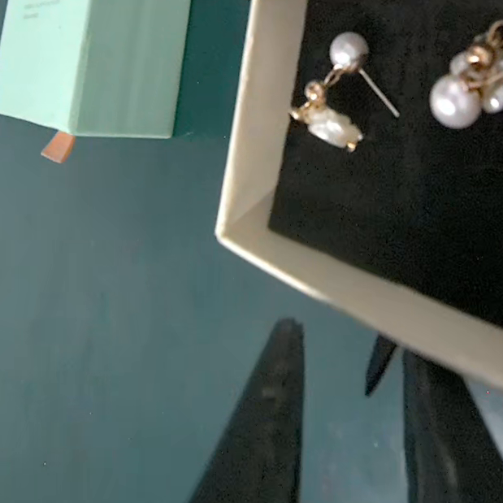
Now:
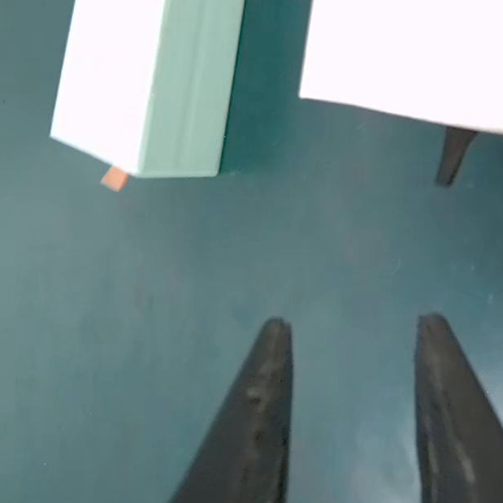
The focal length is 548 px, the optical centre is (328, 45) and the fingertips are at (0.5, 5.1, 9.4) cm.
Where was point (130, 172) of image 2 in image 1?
[69, 133]
